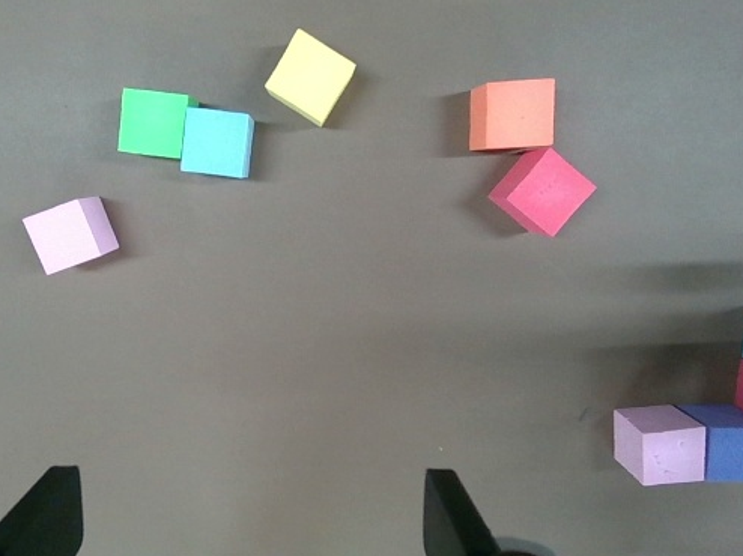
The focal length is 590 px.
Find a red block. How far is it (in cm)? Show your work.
Position in the image: (543, 190)
Edges: (517, 220), (567, 162)
Apparent size = √((567 - 517)² + (220 - 162)²) = 77 px
True size ≈ 6.9 cm
Distance = focal length × true size / apparent size = 590 × 6.9 / 77 = 52.9 cm
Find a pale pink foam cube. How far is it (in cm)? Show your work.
Position in the image: (71, 232)
Edges: (35, 248), (107, 219)
Apparent size = √((107 - 35)² + (248 - 219)²) = 78 px
True size ≈ 7.8 cm
Distance = focal length × true size / apparent size = 590 × 7.8 / 78 = 59.0 cm
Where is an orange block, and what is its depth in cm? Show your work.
Position in the image: (513, 111)
Edges: (470, 114), (554, 114)
Apparent size = 554 - 470 = 84 px
True size ≈ 7.5 cm
Distance = focal length × true size / apparent size = 590 × 7.5 / 84 = 52.7 cm
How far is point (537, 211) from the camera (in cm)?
55.0
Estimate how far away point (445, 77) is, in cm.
58.7
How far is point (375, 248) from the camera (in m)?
0.622
